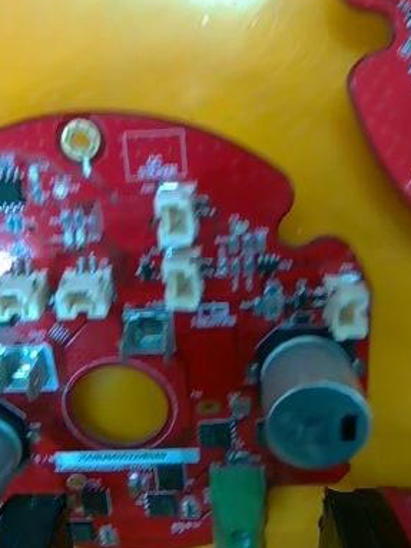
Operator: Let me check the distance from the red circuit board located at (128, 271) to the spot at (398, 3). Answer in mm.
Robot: Approximately 59 millimetres.
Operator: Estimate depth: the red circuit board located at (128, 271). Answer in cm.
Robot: 9.4 centimetres, roughly.
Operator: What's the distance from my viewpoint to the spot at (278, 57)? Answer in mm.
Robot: About 96 millimetres.
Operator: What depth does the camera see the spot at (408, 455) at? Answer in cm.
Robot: It's about 11.4 centimetres away.
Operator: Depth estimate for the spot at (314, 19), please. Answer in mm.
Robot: 94 millimetres.
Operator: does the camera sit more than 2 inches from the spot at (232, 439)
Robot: yep
